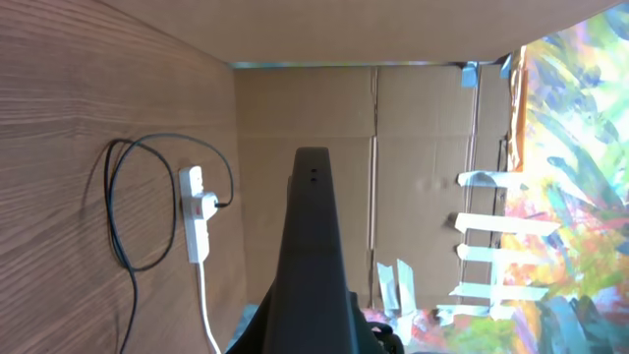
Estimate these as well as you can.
How far does the spot at (583, 180) lie from the point of view of this shot?
1) 186.4 cm
2) 98.8 cm
Answer: 2) 98.8 cm
What's the camera's distance to the spot at (596, 163)?
1) 97.7 cm
2) 36.0 cm
3) 59.3 cm
Answer: 1) 97.7 cm
Distance of the spot at (160, 218) from the lens?
1) 57.1 cm
2) 124.4 cm
Answer: 1) 57.1 cm
